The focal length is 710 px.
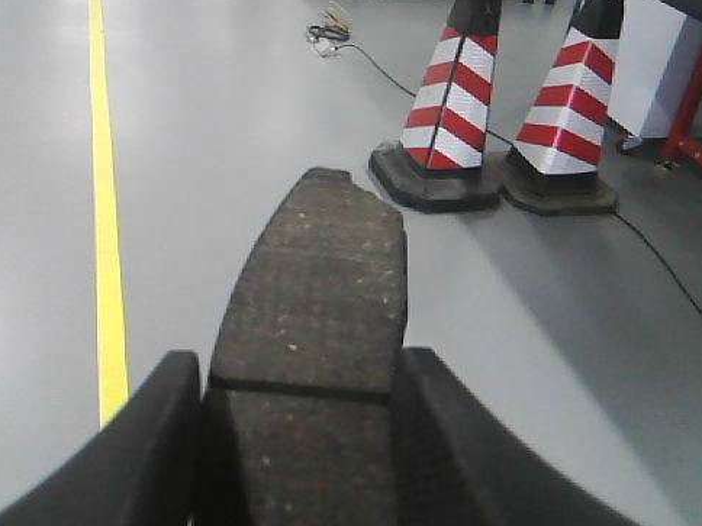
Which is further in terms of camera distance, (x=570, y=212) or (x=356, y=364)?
(x=570, y=212)

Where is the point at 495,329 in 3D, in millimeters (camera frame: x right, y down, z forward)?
(345, 160, 1771)

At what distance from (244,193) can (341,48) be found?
1.372 m

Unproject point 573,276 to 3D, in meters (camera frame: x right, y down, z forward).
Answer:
(0.604, 0.034, 2.014)

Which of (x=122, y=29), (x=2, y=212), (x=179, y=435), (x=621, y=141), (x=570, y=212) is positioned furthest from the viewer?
(x=122, y=29)

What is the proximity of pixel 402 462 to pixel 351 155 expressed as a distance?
229.9cm

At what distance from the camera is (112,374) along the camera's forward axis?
1441 mm

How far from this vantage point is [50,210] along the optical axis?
6.090 ft

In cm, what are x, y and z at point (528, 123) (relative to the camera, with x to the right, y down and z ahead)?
(56.7, -44.7, 232.1)

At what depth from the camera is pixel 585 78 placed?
83.68 inches

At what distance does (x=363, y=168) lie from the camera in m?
2.304

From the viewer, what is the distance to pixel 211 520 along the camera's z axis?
0.117 metres

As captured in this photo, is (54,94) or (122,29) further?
(122,29)

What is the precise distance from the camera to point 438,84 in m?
2.086

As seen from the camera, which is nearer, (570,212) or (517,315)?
(517,315)

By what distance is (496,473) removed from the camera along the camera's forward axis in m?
0.089

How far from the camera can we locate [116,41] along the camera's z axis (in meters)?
2.886

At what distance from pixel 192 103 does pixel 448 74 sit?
0.979m

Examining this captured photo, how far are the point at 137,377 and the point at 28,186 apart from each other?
2.651 feet

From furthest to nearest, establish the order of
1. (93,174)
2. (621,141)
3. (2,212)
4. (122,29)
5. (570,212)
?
(122,29) → (621,141) → (570,212) → (93,174) → (2,212)

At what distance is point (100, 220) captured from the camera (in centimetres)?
185.5

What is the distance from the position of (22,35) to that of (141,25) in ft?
1.672

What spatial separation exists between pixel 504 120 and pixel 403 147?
704 millimetres
